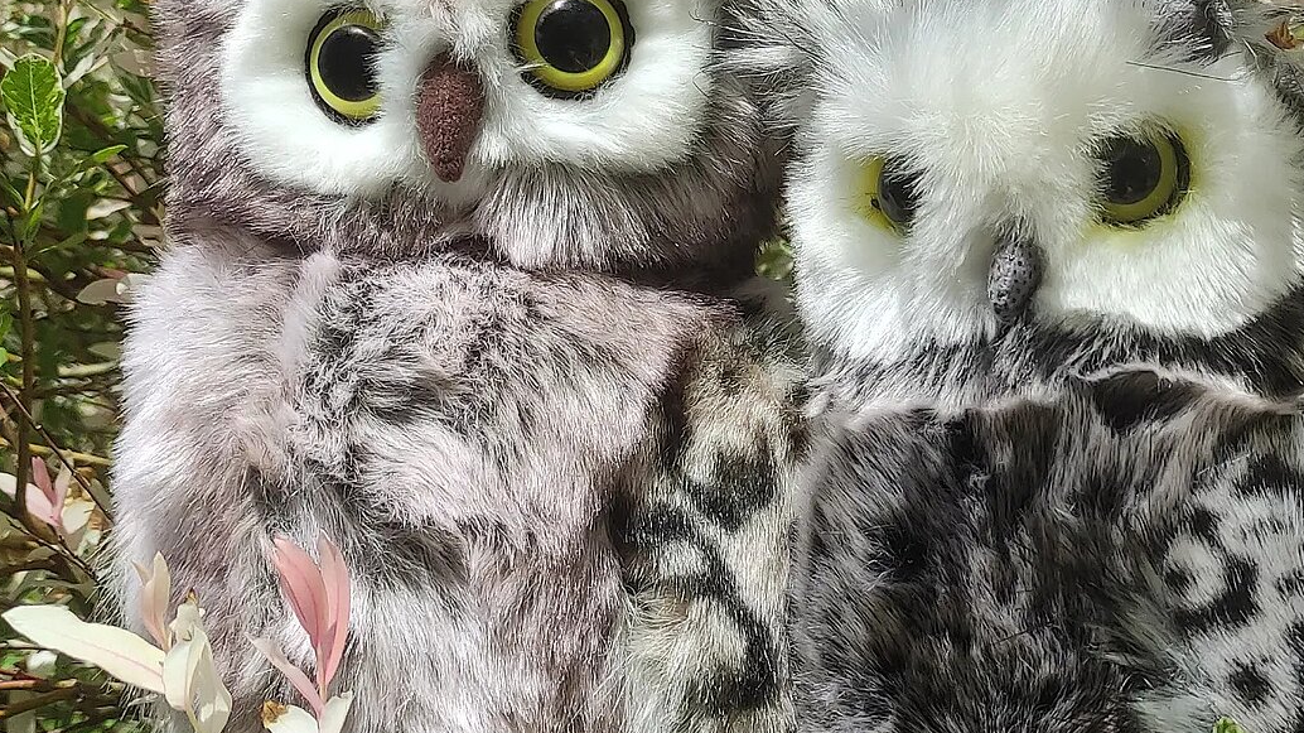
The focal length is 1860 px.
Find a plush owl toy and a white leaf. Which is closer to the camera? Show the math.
Plush owl toy: at (479, 367), depth: about 45.7 cm
White leaf: at (91, 645), depth: about 39.5 cm
Compare the depths: 39.5 < 45.7
Closer to the camera: white leaf
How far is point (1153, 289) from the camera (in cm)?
41.9
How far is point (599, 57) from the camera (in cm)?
46.1
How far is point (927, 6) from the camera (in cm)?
44.6
